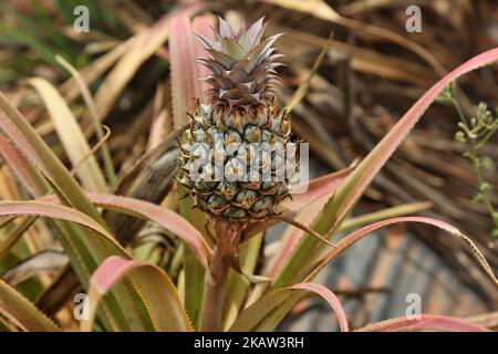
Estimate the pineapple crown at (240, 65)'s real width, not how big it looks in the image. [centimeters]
~8 cm.
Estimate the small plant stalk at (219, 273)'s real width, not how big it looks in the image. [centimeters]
~2 cm.
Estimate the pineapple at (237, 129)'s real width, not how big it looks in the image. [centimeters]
~10 cm.
